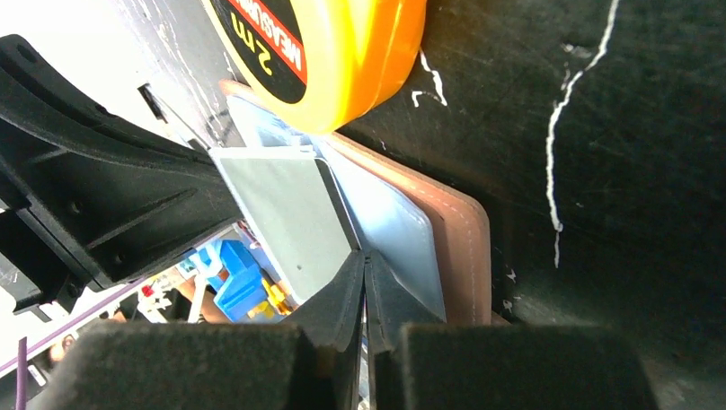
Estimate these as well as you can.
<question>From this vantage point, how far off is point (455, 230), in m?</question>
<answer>It's about 0.089 m away.</answer>
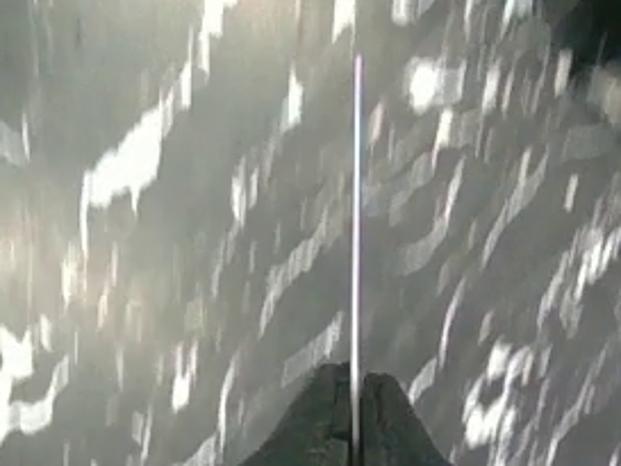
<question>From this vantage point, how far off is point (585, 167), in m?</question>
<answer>It's about 0.368 m away.</answer>
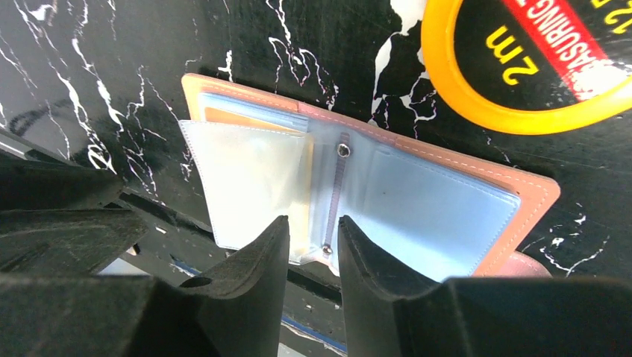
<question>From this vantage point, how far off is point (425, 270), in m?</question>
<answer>It's about 0.158 m away.</answer>
